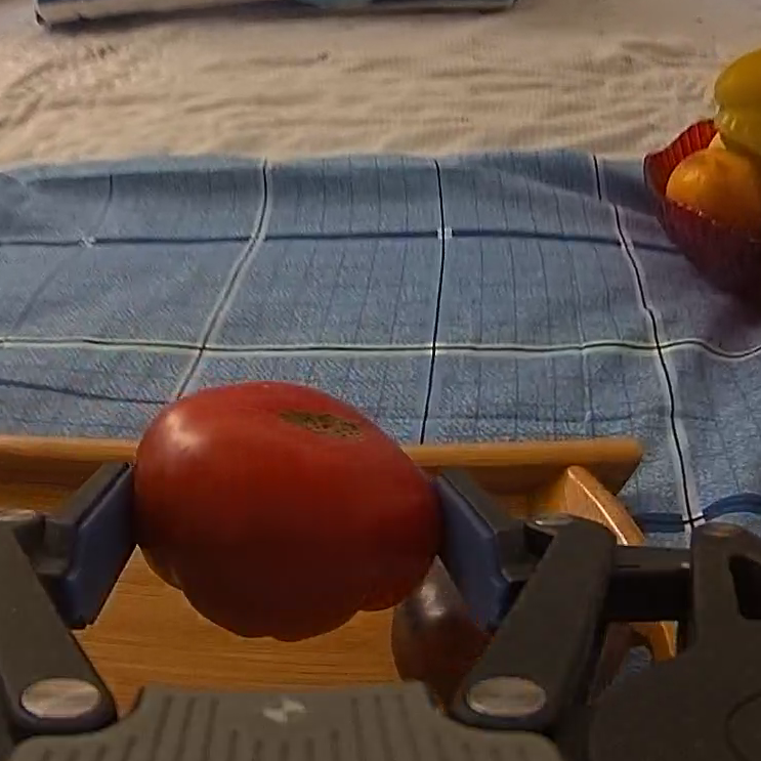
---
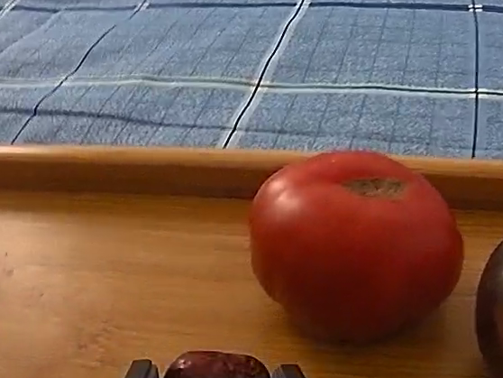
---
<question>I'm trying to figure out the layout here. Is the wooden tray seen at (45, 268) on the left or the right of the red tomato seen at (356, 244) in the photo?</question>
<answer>left</answer>
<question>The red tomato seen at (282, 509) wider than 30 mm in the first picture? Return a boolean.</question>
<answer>true</answer>
